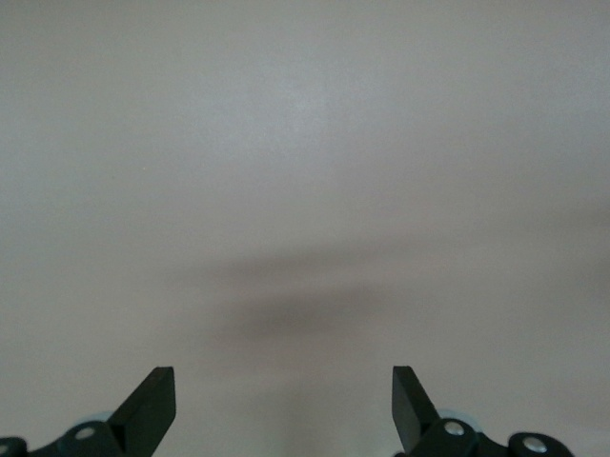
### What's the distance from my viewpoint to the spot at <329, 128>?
20.6 in.

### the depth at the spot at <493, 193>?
21.3 in.

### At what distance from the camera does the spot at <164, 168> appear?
20.8 in.

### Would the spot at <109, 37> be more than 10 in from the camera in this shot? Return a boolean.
True

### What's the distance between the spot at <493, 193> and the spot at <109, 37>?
23.0 in.

